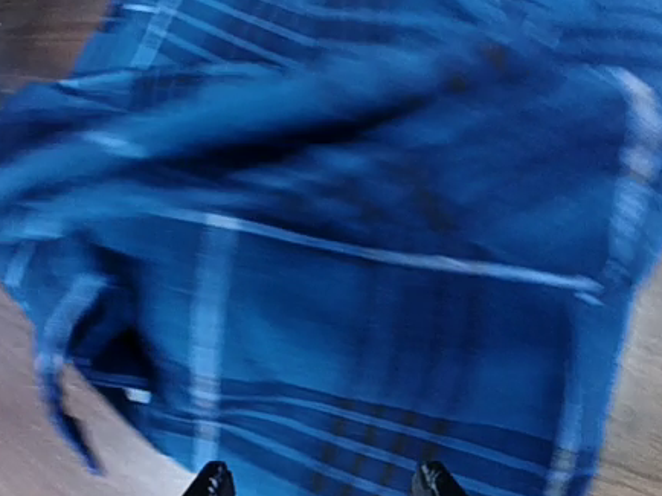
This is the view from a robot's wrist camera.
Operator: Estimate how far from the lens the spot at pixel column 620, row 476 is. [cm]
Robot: About 13.3 centimetres from the camera.
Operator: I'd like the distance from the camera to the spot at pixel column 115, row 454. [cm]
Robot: It's roughly 20.2 centimetres from the lens.
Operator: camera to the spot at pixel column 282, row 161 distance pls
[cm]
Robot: It's about 15.4 centimetres away.
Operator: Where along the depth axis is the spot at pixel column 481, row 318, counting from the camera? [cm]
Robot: Somewhere near 13.1 centimetres.
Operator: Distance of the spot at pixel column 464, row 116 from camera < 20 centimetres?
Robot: Yes
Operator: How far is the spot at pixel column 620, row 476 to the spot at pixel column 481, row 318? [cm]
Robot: Approximately 7.3 centimetres.
